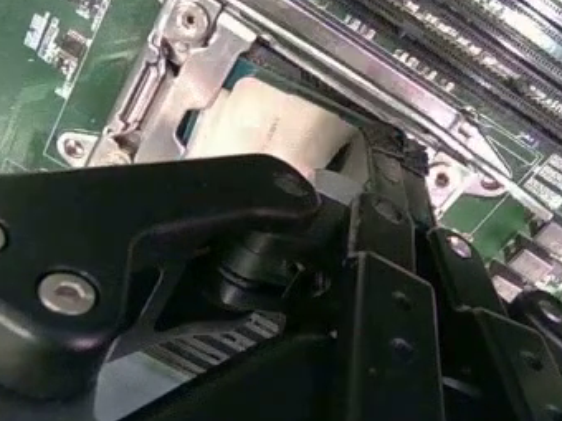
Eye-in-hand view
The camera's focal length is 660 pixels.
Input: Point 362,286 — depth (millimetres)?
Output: Close to 90 millimetres.
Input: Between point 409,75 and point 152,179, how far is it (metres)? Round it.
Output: ~0.08 metres
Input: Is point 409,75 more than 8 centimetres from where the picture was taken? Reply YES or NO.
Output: YES.
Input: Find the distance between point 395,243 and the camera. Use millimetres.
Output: Looks like 113 millimetres.
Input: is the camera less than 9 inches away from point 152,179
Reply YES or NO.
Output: YES.
